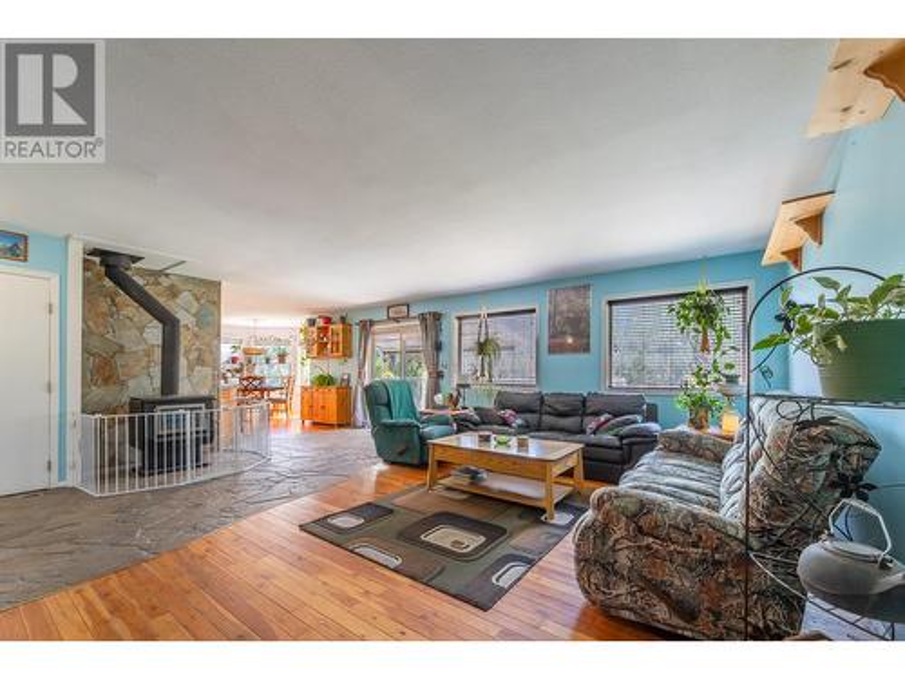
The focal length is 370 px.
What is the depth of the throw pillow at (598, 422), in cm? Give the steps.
Opposite edges: (586, 433), (610, 414)
Physical span ~ 35.1 cm
Apparent span = sqrt((610 - 586)**2 + (433 - 414)**2) = 31 px
Distance from the camera = focal length * physical span / apparent span = 370 * 35.1 / 31 = 418.9 cm
